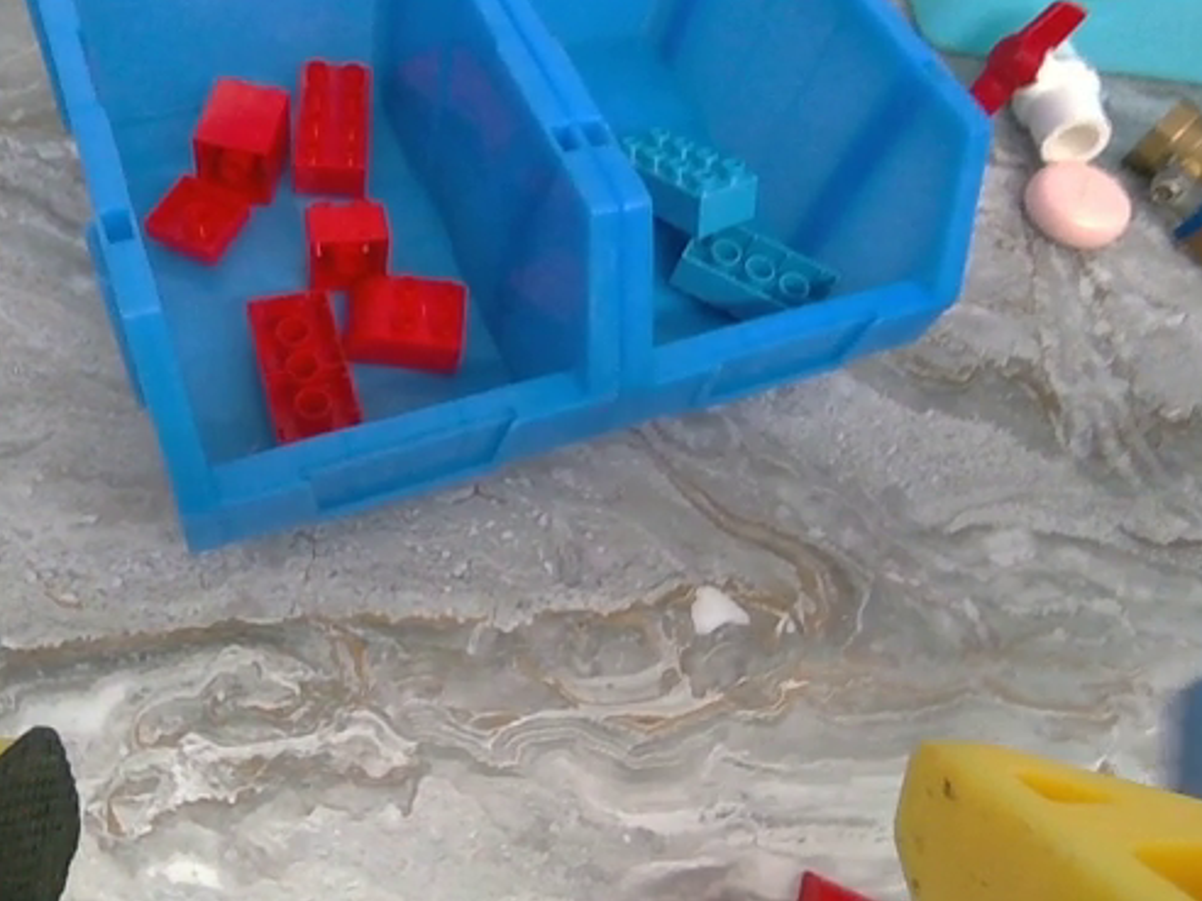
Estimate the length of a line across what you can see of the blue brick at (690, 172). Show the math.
Real size ≈ 3.8 cm
Endpoints: (667, 222), (703, 145)
Apparent size = √((703 - 667)² + (222 - 145)²) = 85 px
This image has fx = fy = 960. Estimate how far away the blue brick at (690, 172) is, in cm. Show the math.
Distance = focal length × real size / apparent size = 960 × 3.8 / 85 = 42.9 cm
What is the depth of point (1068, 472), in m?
0.41
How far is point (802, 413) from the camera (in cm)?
40.6
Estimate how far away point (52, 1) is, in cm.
30.9
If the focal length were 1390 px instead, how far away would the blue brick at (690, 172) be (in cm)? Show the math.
Distance = focal length × real size / apparent size = 1390 × 3.8 / 85 = 62.1 cm
